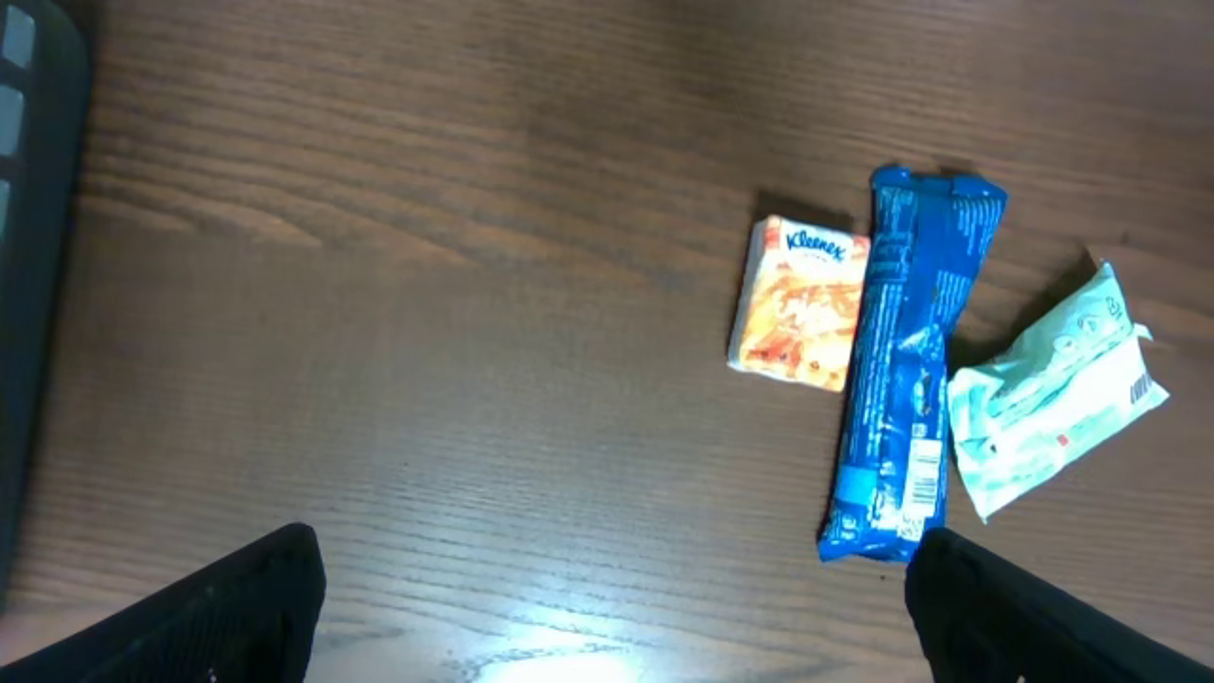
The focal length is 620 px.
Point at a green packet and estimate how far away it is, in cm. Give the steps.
Location: (1044, 401)
Edge pixels: (1014, 344), (1086, 451)
Apparent span = √((1086 − 1014)² + (451 − 344)²) = 129 px
Physical span ≈ 5.9 cm
Distance from the camera = focal length × physical span ÷ apparent span = 620 × 5.9 ÷ 129 = 28.4 cm
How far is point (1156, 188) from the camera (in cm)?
32.9
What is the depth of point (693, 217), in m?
0.31
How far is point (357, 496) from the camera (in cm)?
29.6
